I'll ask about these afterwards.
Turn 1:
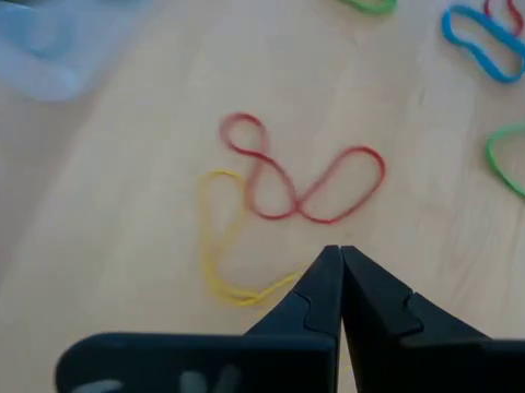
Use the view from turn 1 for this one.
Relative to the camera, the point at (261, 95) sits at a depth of 9.1 in.
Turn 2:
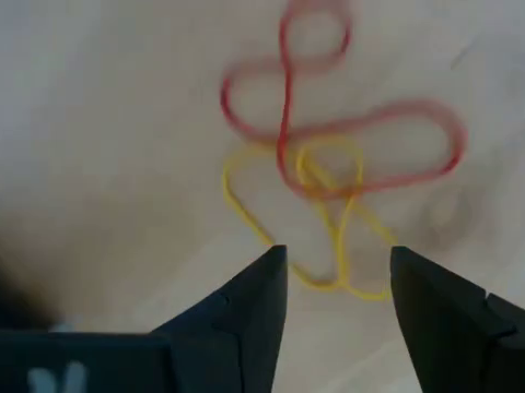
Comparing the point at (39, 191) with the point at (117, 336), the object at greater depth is the point at (39, 191).
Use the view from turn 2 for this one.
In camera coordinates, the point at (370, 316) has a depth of 6.3 in.
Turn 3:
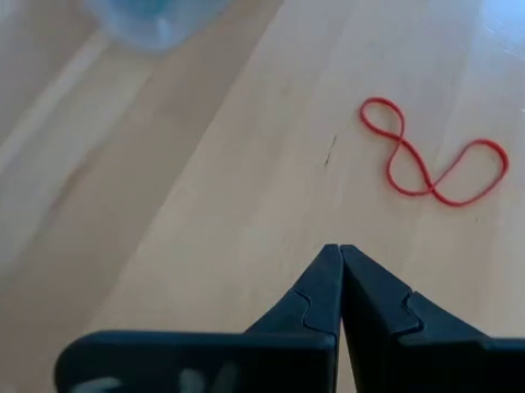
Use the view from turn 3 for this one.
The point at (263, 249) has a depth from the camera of 7.7 in.
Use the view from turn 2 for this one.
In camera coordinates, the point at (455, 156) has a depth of 5.2 in.
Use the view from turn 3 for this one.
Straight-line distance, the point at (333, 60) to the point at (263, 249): 5.4 in.
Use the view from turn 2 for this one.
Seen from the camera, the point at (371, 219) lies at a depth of 5.7 in.
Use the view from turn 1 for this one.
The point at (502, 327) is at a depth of 7.8 in.
